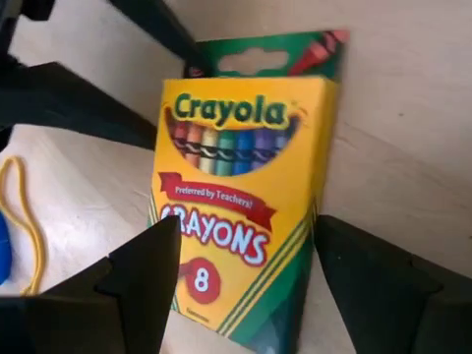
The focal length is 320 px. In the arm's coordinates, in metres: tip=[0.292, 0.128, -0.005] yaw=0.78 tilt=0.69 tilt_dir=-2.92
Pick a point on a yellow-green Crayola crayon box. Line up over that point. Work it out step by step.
Yellow-green Crayola crayon box: at (239, 198)
Spot straight below the gripper: (258, 228)
Gap right in the image ≈ -0.008 m
Gap up in the image ≈ 0.011 m
Image right, in the arm's axes = (cos(yaw), sin(yaw)) = (cos(0.78), sin(0.78)) = (0.711, 0.703)
Image up, in the arm's axes = (-sin(yaw), cos(yaw)) = (-0.703, 0.711)
Move = gap right * image right + gap up * image up = -0.008 * (0.711, 0.703) + 0.011 * (-0.703, 0.711) = (-0.013, 0.002) m
Target = tip + move = (0.292, 0.128) + (-0.013, 0.002) = (0.279, 0.130) m
Length of the move = sqrt((-0.013)^2 + 0.002^2) = 0.013 m
Already lined up (within 0.02 m)? 0.013 < 0.02, so yes
